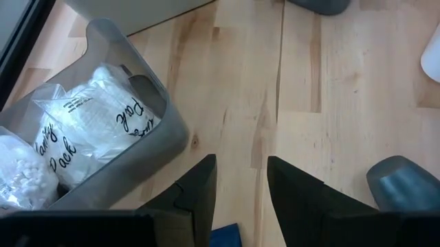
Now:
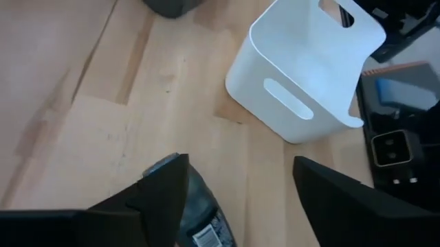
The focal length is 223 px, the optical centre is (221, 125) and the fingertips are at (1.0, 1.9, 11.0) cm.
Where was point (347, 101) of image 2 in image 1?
out of view
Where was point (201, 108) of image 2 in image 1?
[398, 102]
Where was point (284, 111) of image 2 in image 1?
out of view
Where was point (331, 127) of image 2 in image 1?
out of view
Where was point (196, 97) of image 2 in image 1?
[389, 90]
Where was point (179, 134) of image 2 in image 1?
[381, 133]
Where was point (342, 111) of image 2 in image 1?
out of view
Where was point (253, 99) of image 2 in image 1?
out of view
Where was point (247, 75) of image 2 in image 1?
out of view
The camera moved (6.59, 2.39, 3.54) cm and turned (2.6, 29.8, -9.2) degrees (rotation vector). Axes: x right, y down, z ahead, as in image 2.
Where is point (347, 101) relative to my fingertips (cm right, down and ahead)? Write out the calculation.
Match in image 1: out of view, so can't triangulate
Estimated depth ~ 24.4 cm
Right of the camera = (x - centre x) * depth / focal length = (347 - 221) * 24.4 / 223 = 13.8 cm
Down from the camera = (y - centre y) * depth / focal length = (101 - 125) * 24.4 / 223 = -2.6 cm
From the fingertips = (right, down, depth) - fingertips = (13.8, -2.6, 24.4) - (1.0, 1.9, 11.0) = (12.8, -4.5, 13.4) cm
Between the fingers? no
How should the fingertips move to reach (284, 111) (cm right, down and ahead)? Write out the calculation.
Match in image 1: out of view, so can't triangulate
Estimated depth ~ 22.4 cm
Right of the camera = (x - centre x) * depth / focal length = (284 - 221) * 22.4 / 223 = 6.3 cm
Down from the camera = (y - centre y) * depth / focal length = (111 - 125) * 22.4 / 223 = -1.4 cm
From the fingertips = (right, down, depth) - fingertips = (6.3, -1.4, 22.4) - (1.0, 1.9, 11.0) = (5.3, -3.3, 11.4) cm
Between the fingers? no
